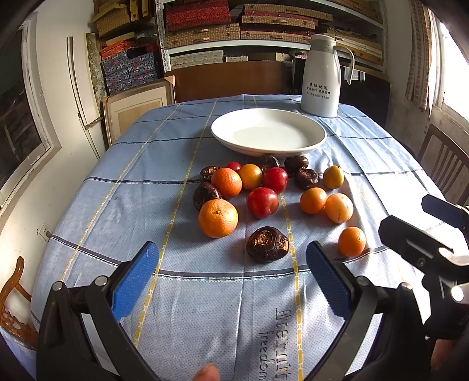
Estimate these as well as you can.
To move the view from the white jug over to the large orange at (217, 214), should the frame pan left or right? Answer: left
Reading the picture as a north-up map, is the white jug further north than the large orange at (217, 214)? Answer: yes
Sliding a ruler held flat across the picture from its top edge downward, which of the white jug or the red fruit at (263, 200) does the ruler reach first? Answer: the white jug
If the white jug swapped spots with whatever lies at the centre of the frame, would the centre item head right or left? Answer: right
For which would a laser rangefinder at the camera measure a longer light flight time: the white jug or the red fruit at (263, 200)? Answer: the white jug
